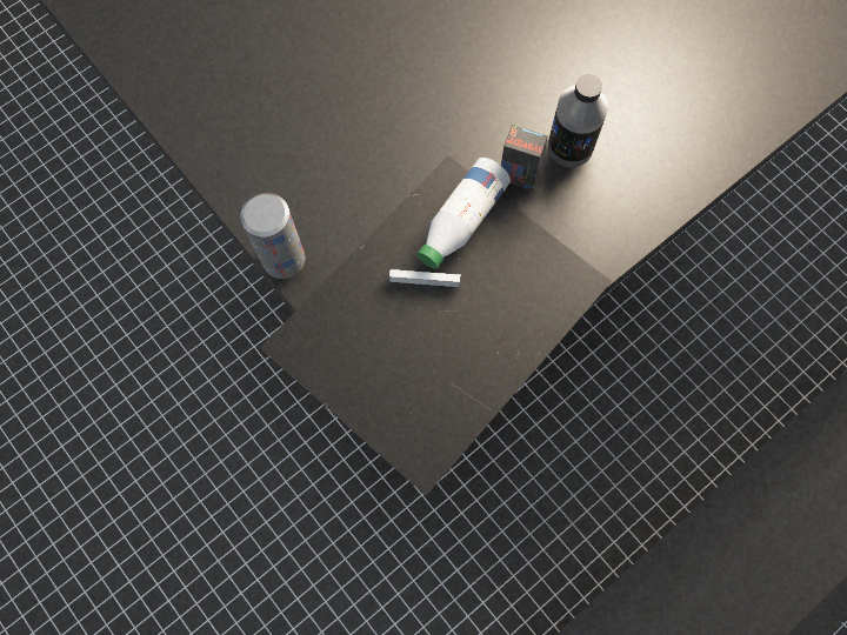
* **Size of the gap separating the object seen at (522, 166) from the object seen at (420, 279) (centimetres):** 14.6 cm
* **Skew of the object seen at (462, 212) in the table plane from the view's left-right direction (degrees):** 55 deg
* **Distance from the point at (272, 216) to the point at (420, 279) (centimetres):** 20.0 cm
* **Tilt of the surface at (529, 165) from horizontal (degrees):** 90 deg
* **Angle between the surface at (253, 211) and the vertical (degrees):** 90 deg
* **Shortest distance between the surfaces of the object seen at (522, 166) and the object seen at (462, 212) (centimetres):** 0.6 cm
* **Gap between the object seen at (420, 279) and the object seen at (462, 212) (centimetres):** 0.5 cm
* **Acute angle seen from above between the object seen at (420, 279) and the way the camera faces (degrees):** 84 deg
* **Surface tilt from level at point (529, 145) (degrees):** 0 deg
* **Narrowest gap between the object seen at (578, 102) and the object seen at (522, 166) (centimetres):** 2.3 cm
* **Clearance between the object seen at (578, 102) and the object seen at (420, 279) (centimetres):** 20.5 cm
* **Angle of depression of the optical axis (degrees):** 71 deg
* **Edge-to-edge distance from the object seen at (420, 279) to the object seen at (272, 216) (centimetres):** 10.7 cm
